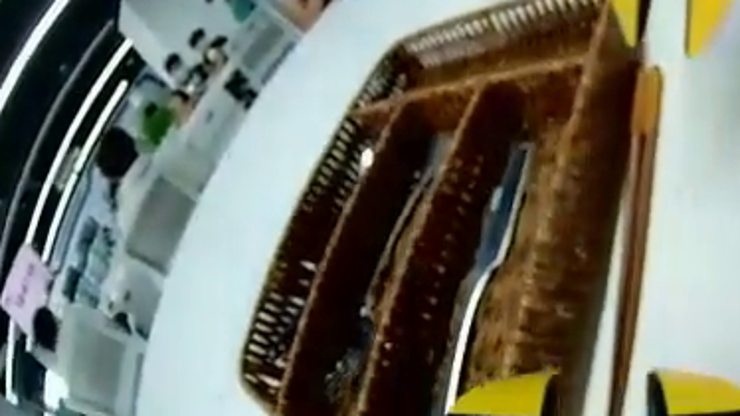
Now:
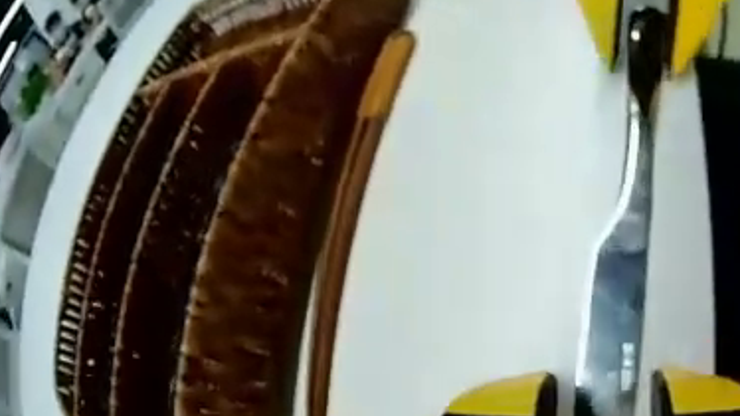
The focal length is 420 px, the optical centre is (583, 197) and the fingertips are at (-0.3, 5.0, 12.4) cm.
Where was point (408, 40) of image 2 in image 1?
[658, 74]
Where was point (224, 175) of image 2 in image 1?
[504, 183]
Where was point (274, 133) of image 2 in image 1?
[579, 145]
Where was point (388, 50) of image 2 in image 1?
[644, 81]
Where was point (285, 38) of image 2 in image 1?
[567, 64]
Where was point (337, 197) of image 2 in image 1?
[625, 203]
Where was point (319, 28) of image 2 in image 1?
[599, 60]
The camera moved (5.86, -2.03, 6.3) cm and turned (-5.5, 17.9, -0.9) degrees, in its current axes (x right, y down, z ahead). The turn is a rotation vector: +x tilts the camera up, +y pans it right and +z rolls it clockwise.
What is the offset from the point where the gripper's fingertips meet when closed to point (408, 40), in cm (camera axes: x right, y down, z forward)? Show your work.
Match in image 1: (658, 74)
Lens distortion: too large to triangulate
Estimated depth ≈ 19.7 cm
Right of the camera ≈ -9.3 cm
Down from the camera ≈ -8.3 cm
From the fingertips = (right, down, depth) − fingertips = (-9.3, -8.3, 19.7) − (-0.3, 5.0, 12.4) = (-9.0, -13.3, 7.3) cm
Is that point where the fingertips would close? no
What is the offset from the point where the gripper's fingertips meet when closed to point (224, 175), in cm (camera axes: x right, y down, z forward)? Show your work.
Match in image 1: (504, 183)
Lens distortion: too large to triangulate
Estimated depth ≈ 17.1 cm
Right of the camera ≈ -20.2 cm
Down from the camera ≈ -1.2 cm
From the fingertips = (right, down, depth) − fingertips = (-20.2, -1.2, 17.1) − (-0.3, 5.0, 12.4) = (-19.9, -6.2, 4.7) cm
Is that point where the fingertips would close? no
